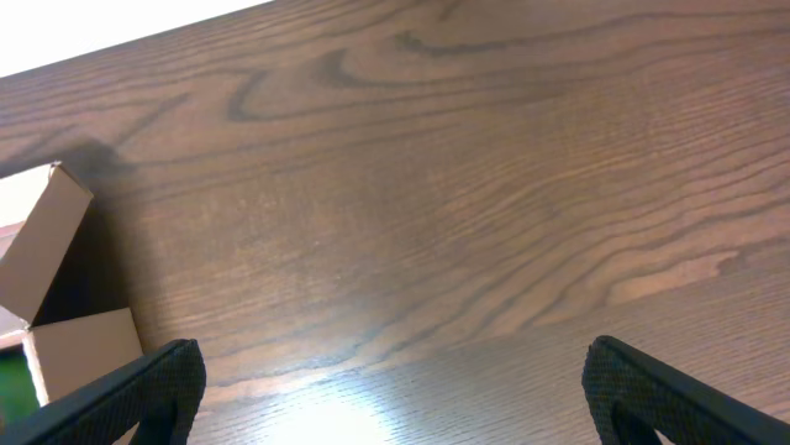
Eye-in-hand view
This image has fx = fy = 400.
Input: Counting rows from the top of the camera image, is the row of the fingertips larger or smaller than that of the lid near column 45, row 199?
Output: Larger.
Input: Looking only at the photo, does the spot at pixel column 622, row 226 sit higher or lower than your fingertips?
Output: Higher.
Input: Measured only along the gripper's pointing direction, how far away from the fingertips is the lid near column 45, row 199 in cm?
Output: Around 21.3 cm.
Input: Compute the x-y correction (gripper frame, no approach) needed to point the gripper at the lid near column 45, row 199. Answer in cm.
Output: Left 27.0 cm / down 4.2 cm.
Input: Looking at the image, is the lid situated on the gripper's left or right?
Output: Left.
